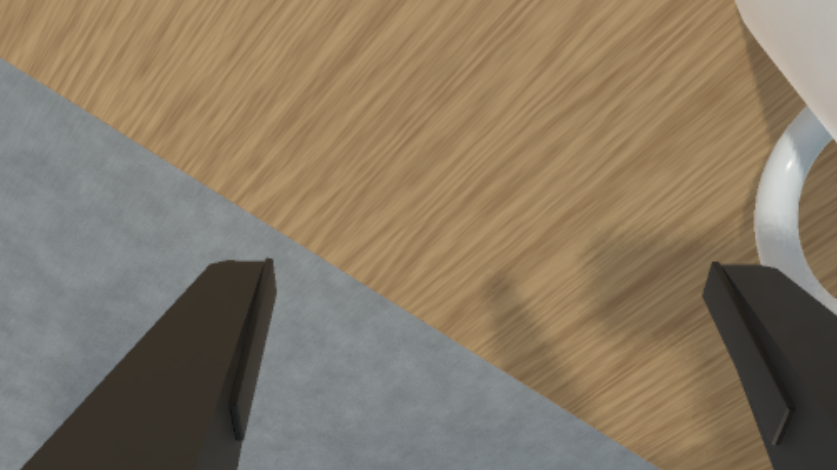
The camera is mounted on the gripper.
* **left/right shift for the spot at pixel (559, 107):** 3 cm to the right.
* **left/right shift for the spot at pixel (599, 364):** 6 cm to the right.
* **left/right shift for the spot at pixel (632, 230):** 6 cm to the right.
